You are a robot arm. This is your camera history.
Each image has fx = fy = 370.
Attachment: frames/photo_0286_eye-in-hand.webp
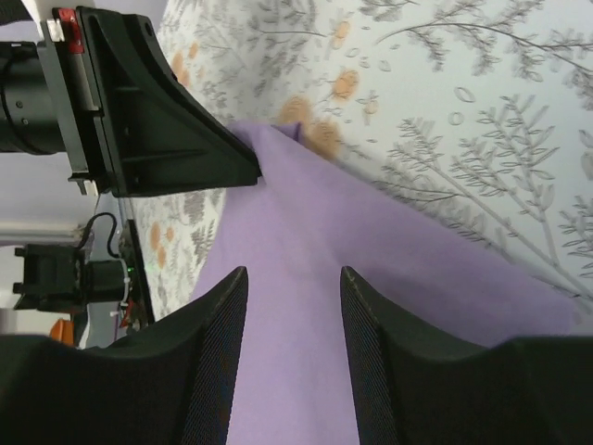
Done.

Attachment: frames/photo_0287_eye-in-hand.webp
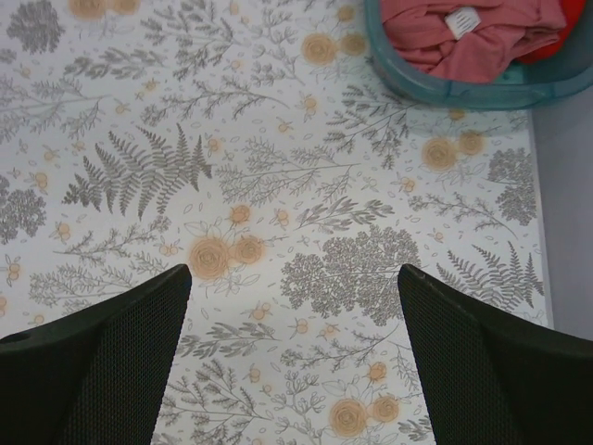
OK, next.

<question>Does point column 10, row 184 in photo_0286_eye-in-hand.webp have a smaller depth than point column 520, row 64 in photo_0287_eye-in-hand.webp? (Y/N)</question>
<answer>N.</answer>
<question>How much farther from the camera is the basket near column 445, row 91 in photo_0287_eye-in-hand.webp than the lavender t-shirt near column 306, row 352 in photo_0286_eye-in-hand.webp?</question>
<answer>4.6 inches.</answer>
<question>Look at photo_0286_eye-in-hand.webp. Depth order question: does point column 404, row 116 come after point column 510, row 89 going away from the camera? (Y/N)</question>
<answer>Y.</answer>
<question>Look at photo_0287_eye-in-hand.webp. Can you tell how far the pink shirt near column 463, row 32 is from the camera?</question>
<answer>14.5 inches.</answer>
